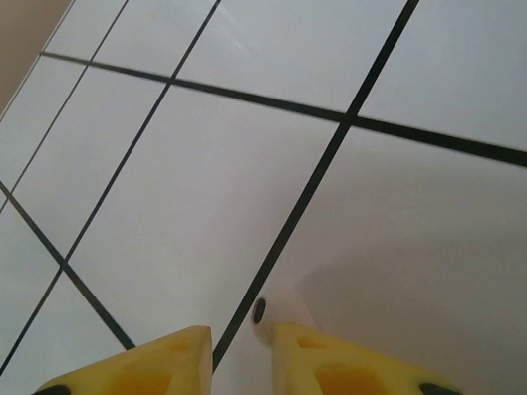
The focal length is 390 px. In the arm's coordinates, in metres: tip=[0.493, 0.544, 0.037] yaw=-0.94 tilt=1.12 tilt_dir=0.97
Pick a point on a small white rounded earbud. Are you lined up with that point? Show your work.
Small white rounded earbud: pixel (279, 309)
Going straight down, the gripper lands at: (277, 355)
Offset right in the picture ≈ 0.001 m
Offset up in the picture ≈ 0.012 m
Picture right, in the arm's axes = (cos(yaw), sin(yaw)) = (cos(-0.94), sin(-0.94)) = (0.590, -0.808)
Picture up, in the arm's axes = (-sin(yaw), cos(yaw)) = (0.808, 0.590)
Move = offset right * picture right + offset up * picture up = 0.001 * (0.590, -0.808) + 0.012 * (0.808, 0.590) = (0.010, 0.006) m
Goal = tip + move = (0.493, 0.544) + (0.010, 0.006) = (0.503, 0.550) m
Distance to move = sqrt(0.010^2 + 0.006^2) = 0.012 m
Lined up (within 0.02 m)? 0.012 < 0.02, so yes
